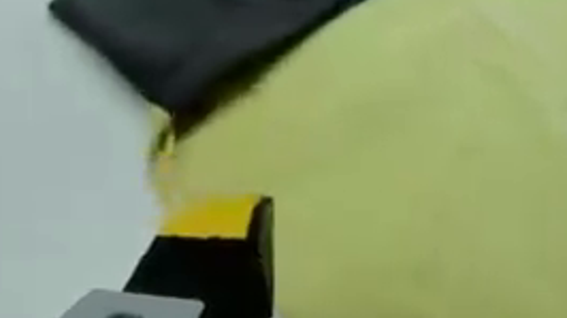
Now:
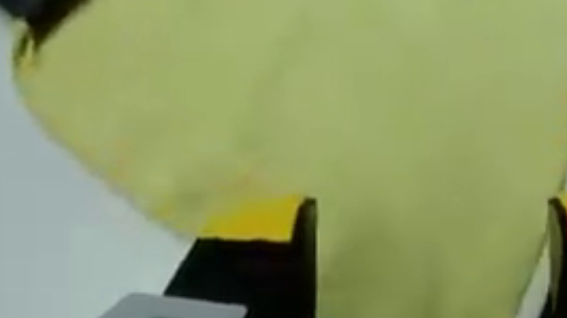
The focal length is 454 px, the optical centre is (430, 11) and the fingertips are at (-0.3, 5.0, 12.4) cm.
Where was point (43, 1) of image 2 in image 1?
[191, 93]
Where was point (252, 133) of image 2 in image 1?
[431, 271]
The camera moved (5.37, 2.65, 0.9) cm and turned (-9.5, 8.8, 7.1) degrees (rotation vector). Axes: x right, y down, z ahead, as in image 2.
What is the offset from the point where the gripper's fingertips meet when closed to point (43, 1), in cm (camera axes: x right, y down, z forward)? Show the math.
Same point in image 1: (191, 93)
Lens distortion: too large to triangulate
Depth by eye: about 16.9 cm
Right of the camera: about -19.8 cm
Down from the camera: about -0.5 cm
From the fingertips = (right, down, depth) - fingertips = (-19.8, -0.5, 16.9) - (-0.3, 5.0, 12.4) = (-19.5, -5.5, 4.5) cm
Between the fingers? no
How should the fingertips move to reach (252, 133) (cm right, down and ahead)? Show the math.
Same point in image 1: (431, 271)
Lens distortion: too large to triangulate
Depth by eye: about 16.0 cm
Right of the camera: about -6.8 cm
Down from the camera: about 4.7 cm
From the fingertips = (right, down, depth) - fingertips = (-6.8, 4.7, 16.0) - (-0.3, 5.0, 12.4) = (-6.5, -0.3, 3.6) cm
Between the fingers? no
